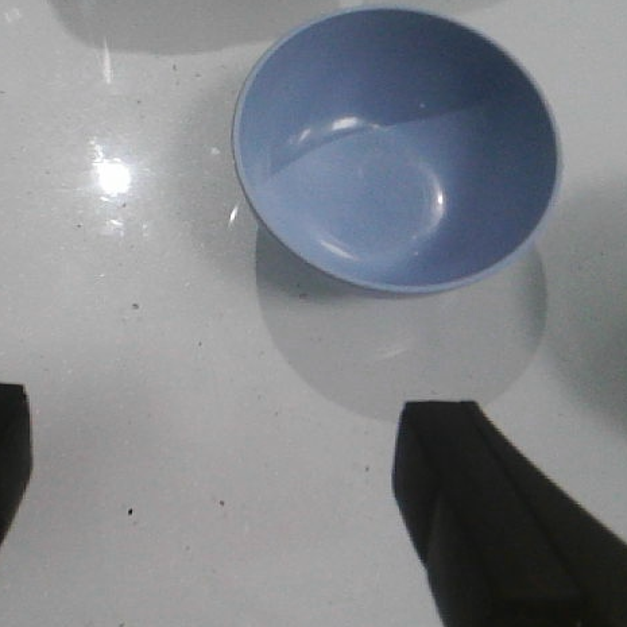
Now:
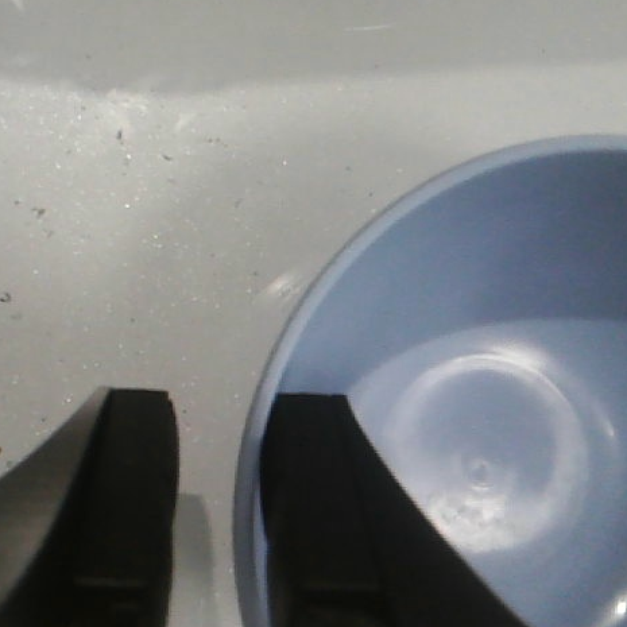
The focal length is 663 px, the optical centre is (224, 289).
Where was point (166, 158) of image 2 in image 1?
[194, 77]
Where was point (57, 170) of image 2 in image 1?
[143, 86]
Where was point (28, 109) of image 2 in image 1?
[128, 62]
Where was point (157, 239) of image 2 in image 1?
[192, 111]
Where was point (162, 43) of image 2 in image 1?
[189, 30]
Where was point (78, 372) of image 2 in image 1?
[159, 170]
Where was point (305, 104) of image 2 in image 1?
[260, 49]
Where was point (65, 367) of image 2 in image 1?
[152, 168]
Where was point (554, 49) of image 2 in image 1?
hidden
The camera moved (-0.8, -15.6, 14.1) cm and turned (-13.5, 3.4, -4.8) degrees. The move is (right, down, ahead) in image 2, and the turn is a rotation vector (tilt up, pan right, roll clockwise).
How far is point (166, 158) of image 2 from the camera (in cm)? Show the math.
In image 1: (194, 77)
Lens distortion: small
Without the rotation = (194, 77) rotated by (13.5, -3.4, 4.8) degrees = (176, -118)
Shift in y = -118 − 158 = -276 px
Pixels from centre = -118 − 289 = -407 px
Depth = (focal length × move down − pixels from centre × move ahead) / shift = (663 × (-15.6) − (-407) × 14.1) / (-276) = (-10342.8 − (-5738.7)) / (-276) = -4604.1 / (-276) = 16.7 cm
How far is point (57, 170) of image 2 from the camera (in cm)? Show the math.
In image 1: (143, 86)
Lens distortion: small
Without the rotation = (143, 86) rotated by (13.5, -3.4, 4.8) degrees = (118, -114)
Shift in y = -114 − 170 = -284 px
Pixels from centre = -114 − 289 = -403 px
Depth = (focal length × move down − pixels from centre × move ahead) / shift = (663 × (-15.6) − (-403) × 14.1) / (-284) = (-10342.8 − (-5682.3)) / (-284) = -4660.5 / (-284) = 16.4 cm
